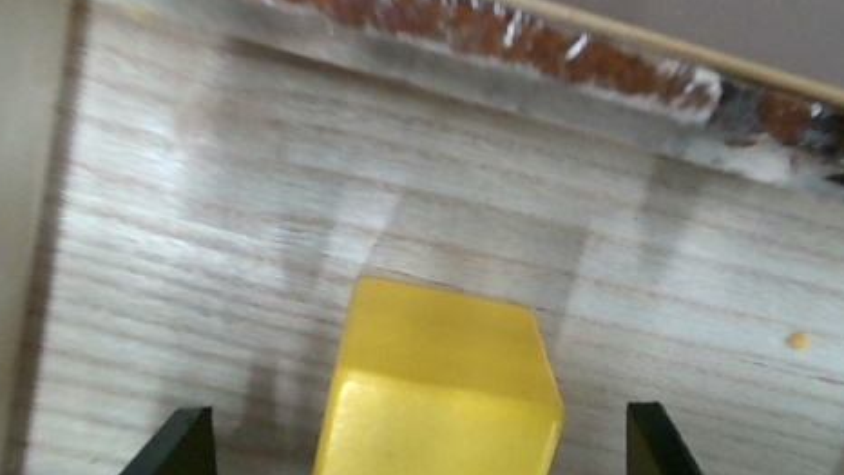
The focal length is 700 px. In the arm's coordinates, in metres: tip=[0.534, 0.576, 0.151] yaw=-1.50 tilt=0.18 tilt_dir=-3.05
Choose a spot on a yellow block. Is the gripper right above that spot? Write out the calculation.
Yellow block: pixel (446, 408)
Where the gripper would land: (421, 417)
Offset right in the picture ~ 0.007 m
Offset up in the picture ~ 0.016 m
Picture right, in the arm's axes = (cos(yaw), sin(yaw)) = (cos(-1.50), sin(-1.50)) = (0.071, -0.997)
Picture up, in the arm's axes = (-sin(yaw), cos(yaw)) = (0.997, 0.071)
Move = offset right * picture right + offset up * picture up = 0.007 * (0.071, -0.997) + 0.016 * (0.997, 0.071) = (0.016, -0.006) m
Goal = tip + move = (0.534, 0.576) + (0.016, -0.006) = (0.550, 0.570) m
Length of the move = sqrt(0.016**2 + (-0.006)**2) = 0.017 m
Lined up (within 0.02 m)? 0.017 < 0.02, so yes
